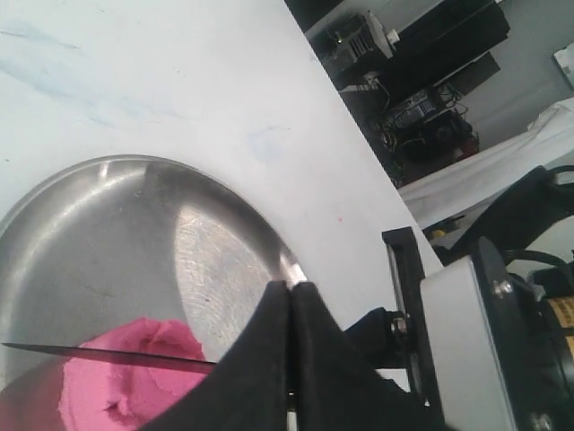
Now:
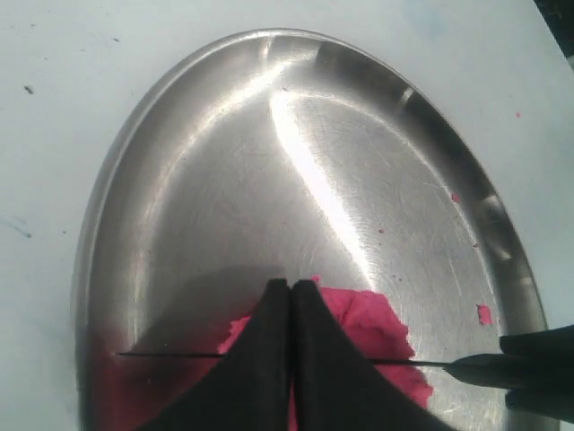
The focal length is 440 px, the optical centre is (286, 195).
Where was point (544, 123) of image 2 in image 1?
[364, 225]
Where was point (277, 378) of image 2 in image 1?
on the gripper
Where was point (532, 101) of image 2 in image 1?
[353, 208]
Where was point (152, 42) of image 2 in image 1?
[33, 163]
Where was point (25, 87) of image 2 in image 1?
out of view
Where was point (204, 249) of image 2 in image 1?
[55, 303]
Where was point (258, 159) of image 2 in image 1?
[108, 244]
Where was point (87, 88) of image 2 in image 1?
out of view
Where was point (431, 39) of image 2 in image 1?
[267, 163]
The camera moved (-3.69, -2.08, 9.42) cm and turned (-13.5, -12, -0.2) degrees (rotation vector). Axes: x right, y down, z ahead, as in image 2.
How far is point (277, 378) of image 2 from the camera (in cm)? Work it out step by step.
Same point in image 1: it moves with the camera, so can't triangulate
Depth by eye ~ 7.3 cm
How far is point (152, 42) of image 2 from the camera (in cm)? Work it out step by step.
Same point in image 1: (33, 163)
Lens distortion: small
Without the rotation = (33, 163) rotated by (13.5, 12, 0.2) degrees = (136, 62)
Disparity in y = 62 - 42 = 20 px
Pixels from centre = 62 - 195 = -133 px
Depth = (focal length * move down - pixels from centre * move ahead) / disparity = (440 * (-2.08) - (-133) * 9.42) / 20 = (-915.2 - (-1252.86)) / 20 = 337.66 / 20 = 16.9 cm
